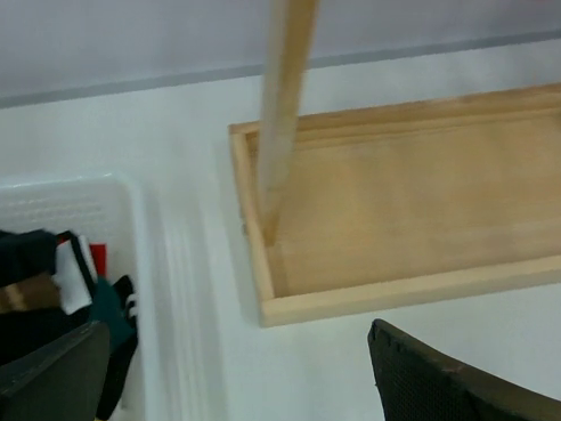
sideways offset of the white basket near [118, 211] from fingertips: Left by 12.5 cm.
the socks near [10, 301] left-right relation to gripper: Left.
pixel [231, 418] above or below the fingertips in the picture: Below.
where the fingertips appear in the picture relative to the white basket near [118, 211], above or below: Below.
